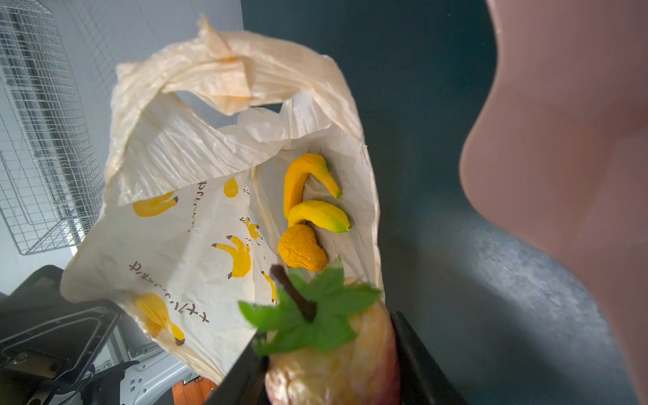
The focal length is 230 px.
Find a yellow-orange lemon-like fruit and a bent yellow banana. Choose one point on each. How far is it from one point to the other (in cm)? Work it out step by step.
Yellow-orange lemon-like fruit: at (301, 247), depth ~ 36.2 cm
Bent yellow banana: at (296, 185), depth ~ 37.9 cm
Difference in the image plane ~ 9.3 cm
Depth difference = 37.9 - 36.2 = 1.7 cm
Distance = sqrt(difference in the image plane**2 + depth difference**2) = sqrt(9.3**2 + 1.7**2) = 9.5 cm
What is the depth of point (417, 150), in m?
0.195
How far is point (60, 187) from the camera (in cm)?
45.0
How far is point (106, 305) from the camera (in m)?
0.163
